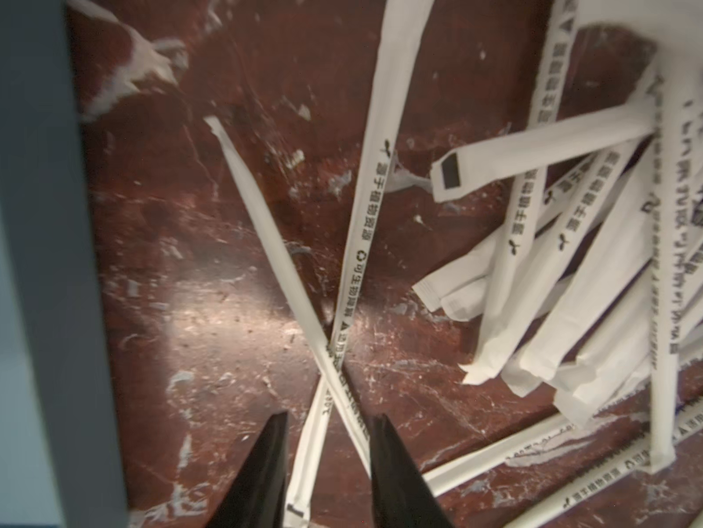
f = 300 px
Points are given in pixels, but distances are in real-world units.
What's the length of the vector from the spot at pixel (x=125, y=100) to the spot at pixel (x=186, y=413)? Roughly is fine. Looks like 124 millimeters.
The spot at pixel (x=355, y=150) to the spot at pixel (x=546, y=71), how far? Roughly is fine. roughly 66 millimeters
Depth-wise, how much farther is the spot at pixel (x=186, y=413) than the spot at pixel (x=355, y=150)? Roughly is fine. Just about 24 millimeters.
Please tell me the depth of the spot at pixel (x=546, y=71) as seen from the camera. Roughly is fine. 103 millimeters or so.
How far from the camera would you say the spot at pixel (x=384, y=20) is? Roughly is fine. Somewhere near 98 millimeters.
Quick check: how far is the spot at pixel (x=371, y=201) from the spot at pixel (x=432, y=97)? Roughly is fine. About 40 millimeters.
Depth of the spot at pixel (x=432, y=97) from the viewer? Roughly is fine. 108 millimeters from the camera.
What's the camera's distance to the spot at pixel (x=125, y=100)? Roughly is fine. That's 94 millimeters.
